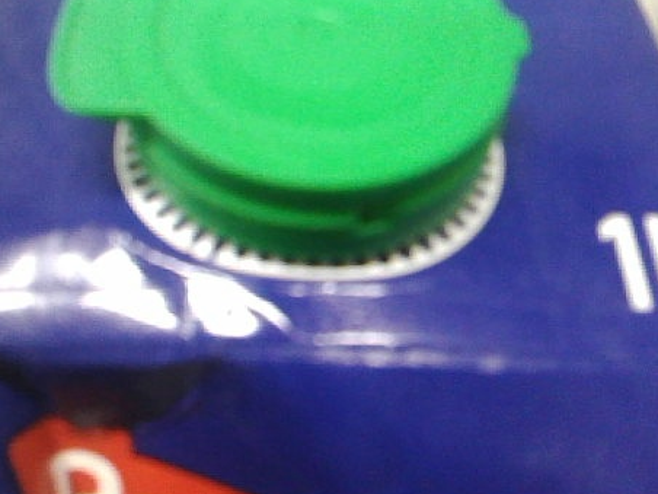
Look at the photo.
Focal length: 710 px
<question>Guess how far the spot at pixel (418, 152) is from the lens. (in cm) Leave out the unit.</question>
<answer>5.2</answer>
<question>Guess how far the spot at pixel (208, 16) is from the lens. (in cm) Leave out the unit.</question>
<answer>5.9</answer>
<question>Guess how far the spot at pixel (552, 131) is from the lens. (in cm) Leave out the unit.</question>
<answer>6.5</answer>
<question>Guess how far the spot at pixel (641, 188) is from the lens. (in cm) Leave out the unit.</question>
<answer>6.2</answer>
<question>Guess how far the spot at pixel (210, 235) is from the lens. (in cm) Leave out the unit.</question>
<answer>5.6</answer>
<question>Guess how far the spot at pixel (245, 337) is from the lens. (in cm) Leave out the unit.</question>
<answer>5.2</answer>
